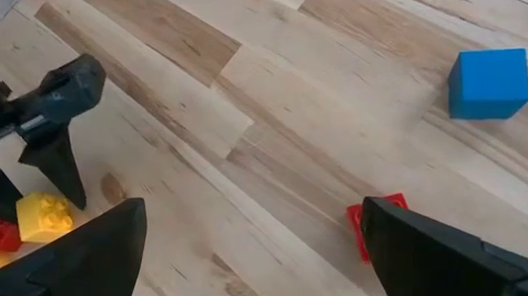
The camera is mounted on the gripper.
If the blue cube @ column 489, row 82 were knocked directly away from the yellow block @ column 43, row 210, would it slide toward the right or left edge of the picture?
right

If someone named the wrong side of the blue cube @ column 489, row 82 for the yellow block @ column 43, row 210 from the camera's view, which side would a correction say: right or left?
left

